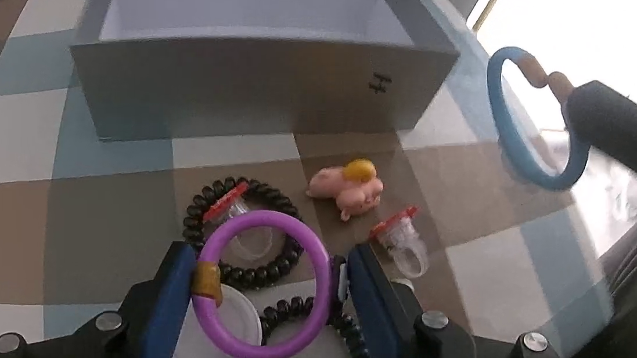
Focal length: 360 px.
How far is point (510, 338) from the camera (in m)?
0.139
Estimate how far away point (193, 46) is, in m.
0.132
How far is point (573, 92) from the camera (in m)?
0.073
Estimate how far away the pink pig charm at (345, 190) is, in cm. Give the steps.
True span ≈ 2.5 cm
Edges: (334, 167), (357, 215)
Span in the image = √((357 - 334)² + (215 - 167)²) = 53 px
Depth = focal length · true span / span in the image = 360 · 2.5 / 53 = 17.0 cm
